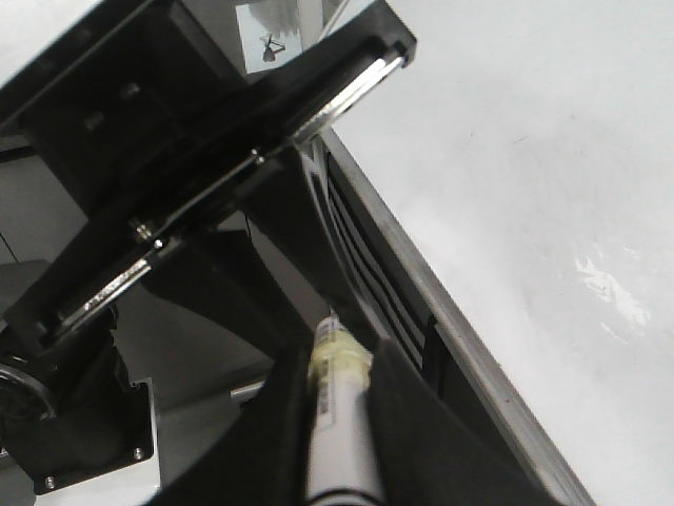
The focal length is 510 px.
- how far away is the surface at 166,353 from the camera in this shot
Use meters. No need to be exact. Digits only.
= 1.12
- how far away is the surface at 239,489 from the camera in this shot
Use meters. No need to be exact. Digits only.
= 0.06
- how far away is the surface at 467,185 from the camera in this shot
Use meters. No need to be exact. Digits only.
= 0.43
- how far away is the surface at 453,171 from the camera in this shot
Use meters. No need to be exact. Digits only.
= 0.45
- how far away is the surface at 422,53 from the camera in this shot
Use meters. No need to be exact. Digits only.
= 0.54
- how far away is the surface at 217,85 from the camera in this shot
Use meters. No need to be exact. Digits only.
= 0.14
